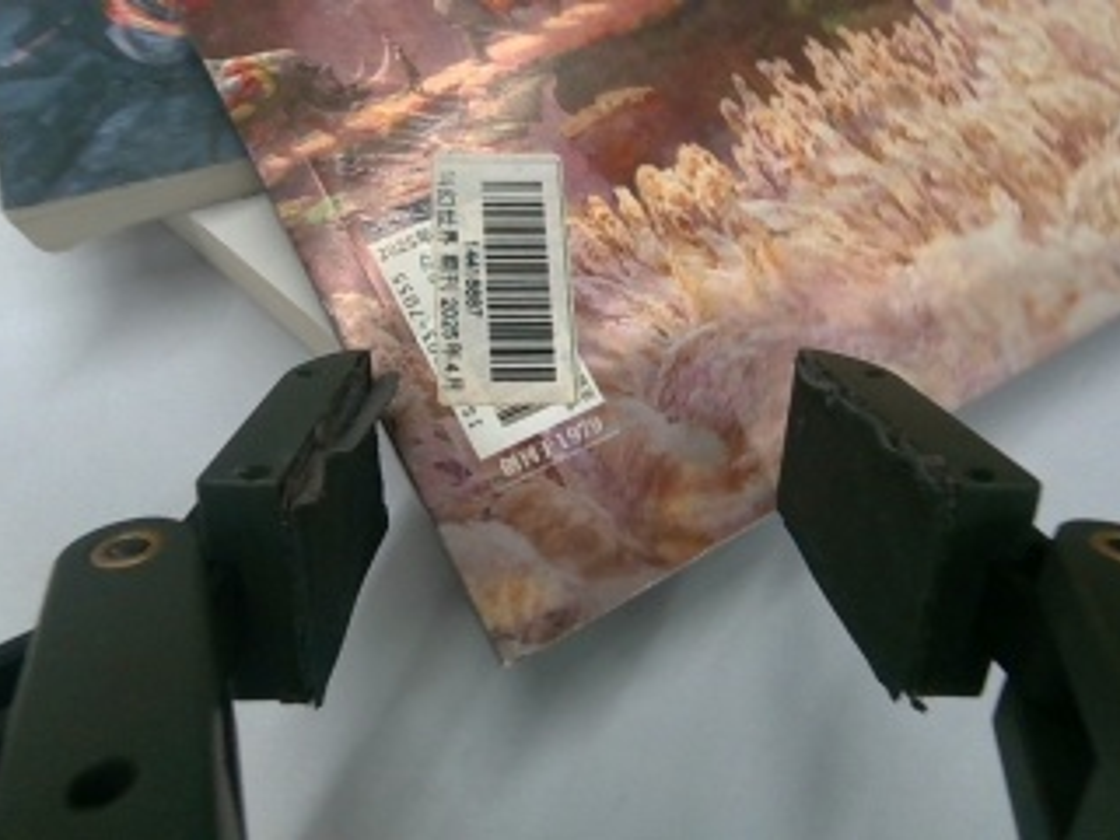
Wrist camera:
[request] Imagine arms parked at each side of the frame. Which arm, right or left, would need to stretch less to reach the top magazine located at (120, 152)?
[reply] left
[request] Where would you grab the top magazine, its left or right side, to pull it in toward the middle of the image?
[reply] right
